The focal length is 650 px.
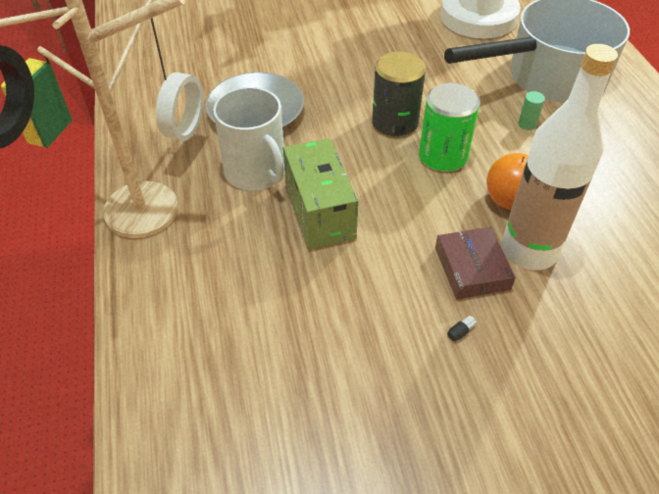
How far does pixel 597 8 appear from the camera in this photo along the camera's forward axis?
1.099 meters

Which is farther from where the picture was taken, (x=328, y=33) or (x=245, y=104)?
(x=328, y=33)

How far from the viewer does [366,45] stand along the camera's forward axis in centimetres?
118.1

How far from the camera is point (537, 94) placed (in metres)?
1.003

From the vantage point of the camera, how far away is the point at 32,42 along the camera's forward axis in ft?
8.561

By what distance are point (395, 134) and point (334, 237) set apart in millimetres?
234

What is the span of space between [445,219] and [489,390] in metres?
0.263

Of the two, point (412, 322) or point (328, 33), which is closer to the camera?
point (412, 322)

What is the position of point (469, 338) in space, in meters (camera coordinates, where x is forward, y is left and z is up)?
(0.786, -0.168, -0.110)

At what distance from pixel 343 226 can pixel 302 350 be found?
178 millimetres

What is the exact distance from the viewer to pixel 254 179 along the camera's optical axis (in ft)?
3.049

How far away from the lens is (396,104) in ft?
3.172

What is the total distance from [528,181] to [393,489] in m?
0.377

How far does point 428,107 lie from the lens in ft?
2.976

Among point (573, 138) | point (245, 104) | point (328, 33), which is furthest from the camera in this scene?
point (328, 33)

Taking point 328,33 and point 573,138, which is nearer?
point 573,138

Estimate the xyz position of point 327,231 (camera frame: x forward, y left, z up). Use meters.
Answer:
(0.857, 0.003, 0.020)

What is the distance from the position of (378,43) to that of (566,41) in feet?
1.096

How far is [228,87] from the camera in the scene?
107.3cm

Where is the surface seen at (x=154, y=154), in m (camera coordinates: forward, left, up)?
(0.996, 0.266, 0.141)

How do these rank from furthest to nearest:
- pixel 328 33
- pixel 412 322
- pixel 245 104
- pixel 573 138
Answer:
pixel 328 33, pixel 245 104, pixel 412 322, pixel 573 138

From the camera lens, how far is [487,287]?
0.815 metres

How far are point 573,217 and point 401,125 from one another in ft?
1.040
